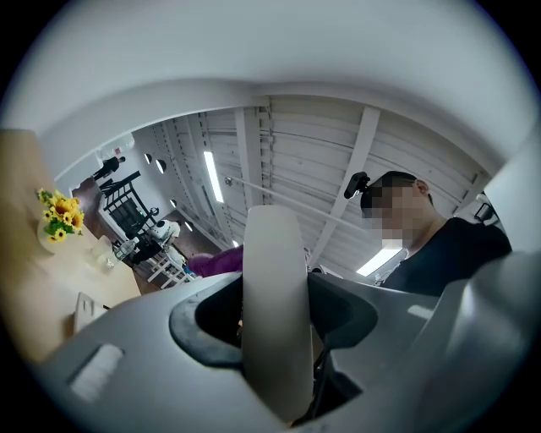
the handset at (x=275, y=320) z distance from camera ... 6.8 cm
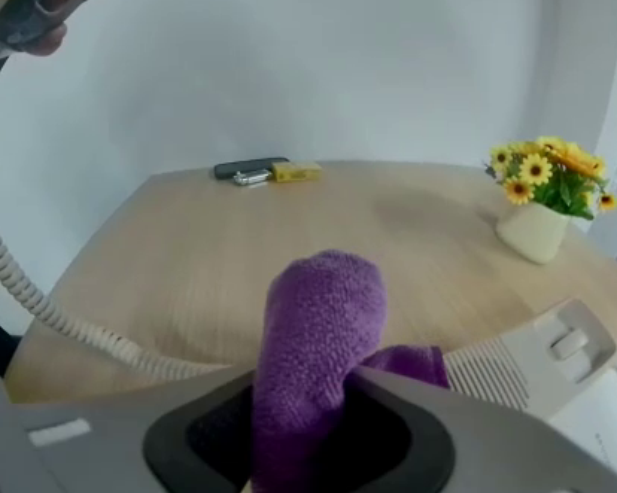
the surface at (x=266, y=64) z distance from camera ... 40.9 cm
